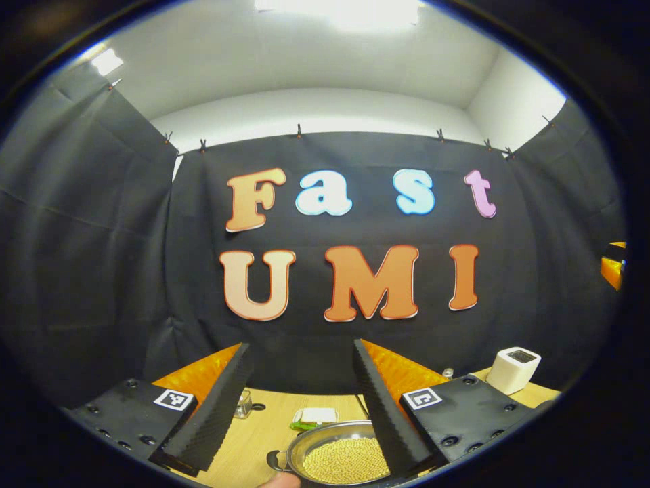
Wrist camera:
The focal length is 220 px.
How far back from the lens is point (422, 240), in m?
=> 0.704 m
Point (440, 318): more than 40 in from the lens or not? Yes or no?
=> no
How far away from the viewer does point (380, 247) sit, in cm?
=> 70.6 cm
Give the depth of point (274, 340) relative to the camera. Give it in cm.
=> 67.4 cm
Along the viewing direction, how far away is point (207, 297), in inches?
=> 29.1 in
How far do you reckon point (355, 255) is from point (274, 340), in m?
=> 0.433 m
